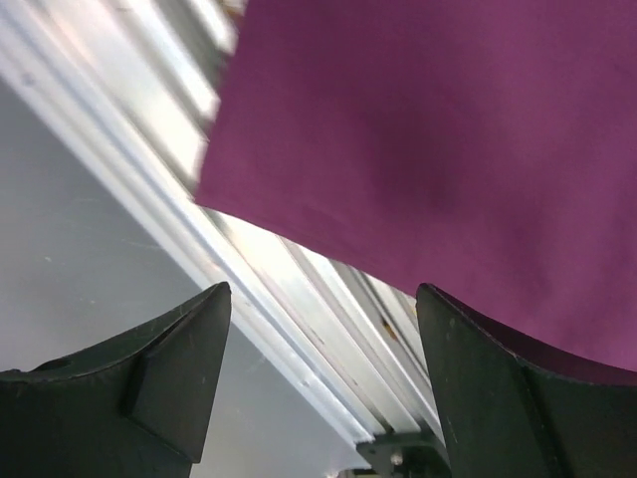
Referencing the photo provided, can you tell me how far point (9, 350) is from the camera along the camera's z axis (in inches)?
14.28

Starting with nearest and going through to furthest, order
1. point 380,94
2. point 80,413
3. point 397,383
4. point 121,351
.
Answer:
point 80,413 < point 121,351 < point 380,94 < point 397,383

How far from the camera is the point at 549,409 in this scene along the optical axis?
0.197 ft

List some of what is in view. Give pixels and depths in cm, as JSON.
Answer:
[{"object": "cloth", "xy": [448, 130], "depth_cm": 15.2}]

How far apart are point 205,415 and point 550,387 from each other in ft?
0.312

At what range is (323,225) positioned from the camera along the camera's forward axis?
0.194 meters

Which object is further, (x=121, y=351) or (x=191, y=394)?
(x=191, y=394)

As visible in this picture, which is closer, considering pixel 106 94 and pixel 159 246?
pixel 106 94

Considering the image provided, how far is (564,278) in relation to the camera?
0.601 feet

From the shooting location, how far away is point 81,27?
0.159 metres

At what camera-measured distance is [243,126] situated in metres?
0.169

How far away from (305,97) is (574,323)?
0.569 ft

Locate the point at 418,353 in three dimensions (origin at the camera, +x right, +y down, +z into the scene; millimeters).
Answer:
(58, 68, 247)

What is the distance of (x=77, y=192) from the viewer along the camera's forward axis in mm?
216

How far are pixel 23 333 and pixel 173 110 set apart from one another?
0.948 ft

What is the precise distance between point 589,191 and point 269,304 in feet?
0.577

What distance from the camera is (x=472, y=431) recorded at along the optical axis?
0.301 feet

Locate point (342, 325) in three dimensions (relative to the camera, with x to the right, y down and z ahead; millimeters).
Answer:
(10, 49, 242)
